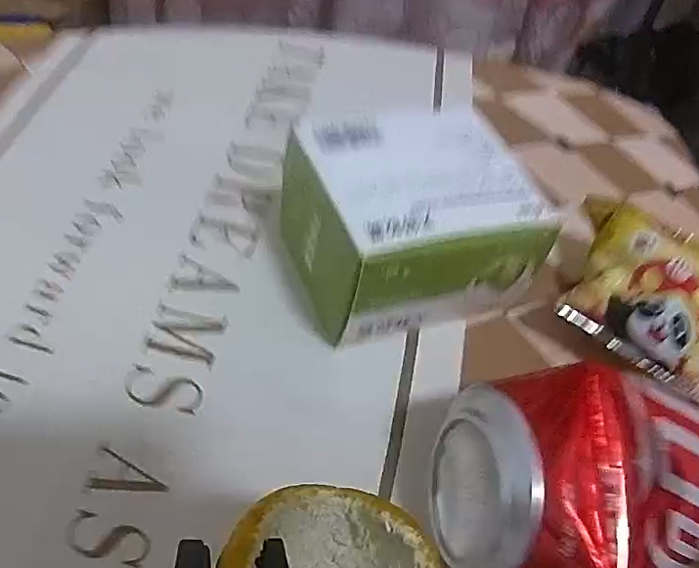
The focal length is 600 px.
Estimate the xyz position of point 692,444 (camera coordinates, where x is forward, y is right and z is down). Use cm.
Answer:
(17.0, 11.6, 4.5)

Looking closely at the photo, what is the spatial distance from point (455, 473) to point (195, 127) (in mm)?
223

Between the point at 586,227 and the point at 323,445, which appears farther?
the point at 586,227

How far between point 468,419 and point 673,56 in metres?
1.097

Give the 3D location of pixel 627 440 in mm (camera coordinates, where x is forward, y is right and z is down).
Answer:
(166, 87, 43)

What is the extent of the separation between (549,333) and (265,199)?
0.475ft

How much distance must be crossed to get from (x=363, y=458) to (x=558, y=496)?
0.080 metres

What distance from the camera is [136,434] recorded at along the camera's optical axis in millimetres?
200

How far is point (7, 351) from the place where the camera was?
20.9 cm

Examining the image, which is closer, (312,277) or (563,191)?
(312,277)

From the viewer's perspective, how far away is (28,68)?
1.075ft

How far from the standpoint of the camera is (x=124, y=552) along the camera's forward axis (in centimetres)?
17.3

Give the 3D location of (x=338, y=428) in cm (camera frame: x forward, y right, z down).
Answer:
(21.7, -0.3, 5.3)

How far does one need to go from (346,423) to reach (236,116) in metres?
0.184

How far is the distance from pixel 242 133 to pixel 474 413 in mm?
201

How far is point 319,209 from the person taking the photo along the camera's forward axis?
0.708ft

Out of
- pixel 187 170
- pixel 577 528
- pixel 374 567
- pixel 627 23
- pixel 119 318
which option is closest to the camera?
pixel 374 567

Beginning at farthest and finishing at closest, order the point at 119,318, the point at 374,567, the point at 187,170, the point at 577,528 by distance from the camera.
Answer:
the point at 187,170
the point at 119,318
the point at 577,528
the point at 374,567

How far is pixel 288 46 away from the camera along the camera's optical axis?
37.2 centimetres

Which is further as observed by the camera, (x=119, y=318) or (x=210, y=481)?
(x=119, y=318)

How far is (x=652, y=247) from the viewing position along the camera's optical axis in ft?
0.812

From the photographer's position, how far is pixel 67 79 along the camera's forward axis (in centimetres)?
32.3

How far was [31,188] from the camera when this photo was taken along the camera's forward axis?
0.867 ft
